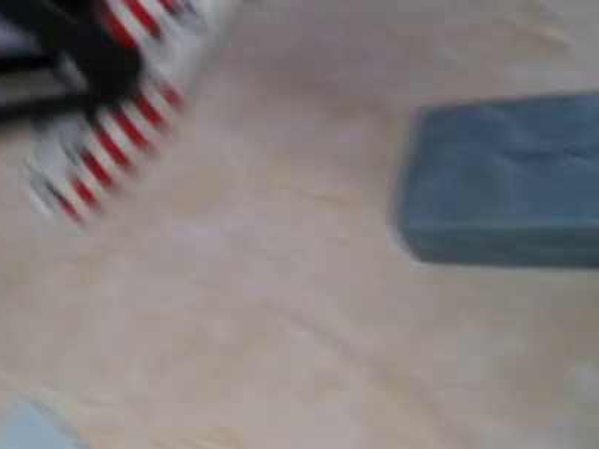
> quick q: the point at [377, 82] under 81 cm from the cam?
yes
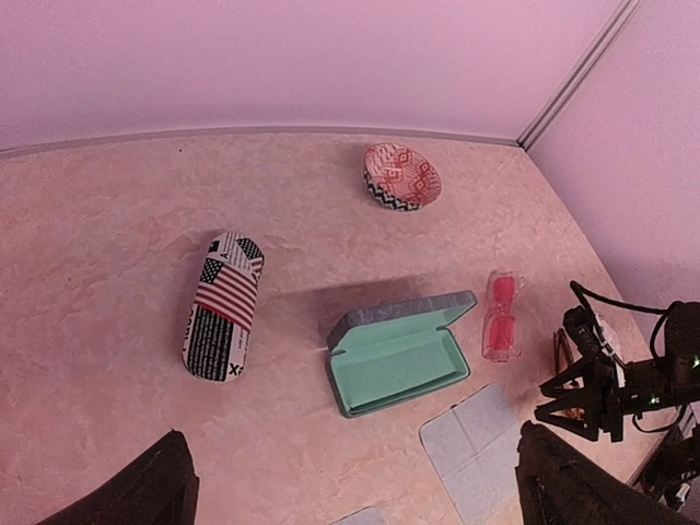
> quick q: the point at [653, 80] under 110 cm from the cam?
yes
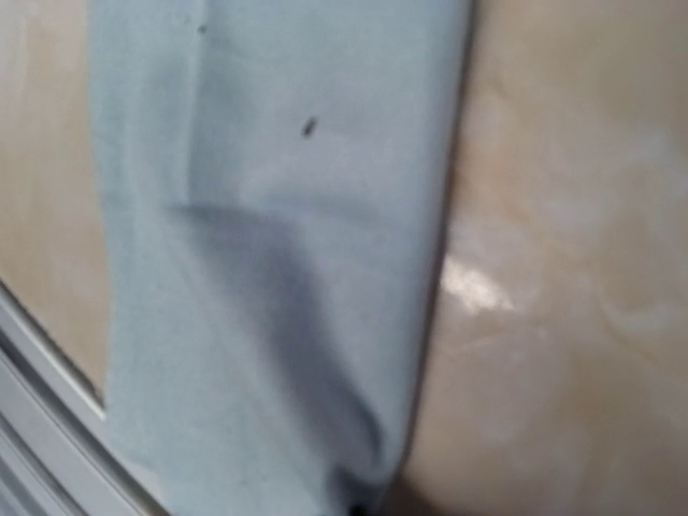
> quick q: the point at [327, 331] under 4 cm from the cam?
no
